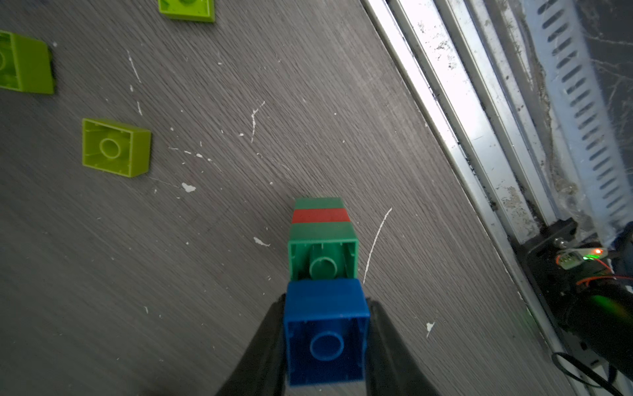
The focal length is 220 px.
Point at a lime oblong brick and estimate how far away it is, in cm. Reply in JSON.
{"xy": [117, 143], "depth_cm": 15.6}
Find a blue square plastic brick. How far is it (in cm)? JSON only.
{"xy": [326, 314], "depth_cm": 7.8}
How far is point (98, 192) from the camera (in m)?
0.185
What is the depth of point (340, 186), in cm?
19.7
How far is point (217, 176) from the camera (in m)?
0.187
